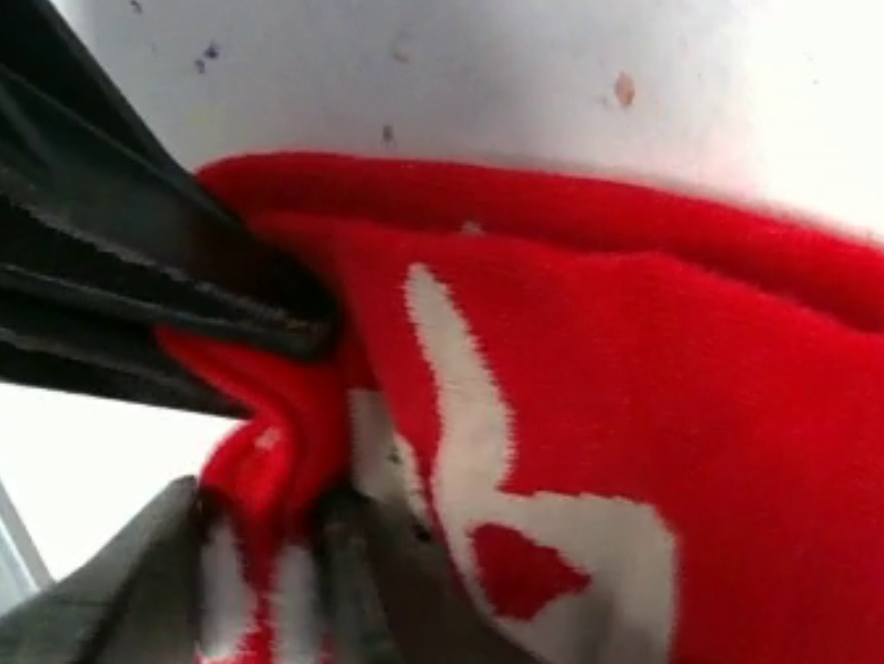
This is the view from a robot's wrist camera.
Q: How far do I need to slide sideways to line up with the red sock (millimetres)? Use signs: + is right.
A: 43
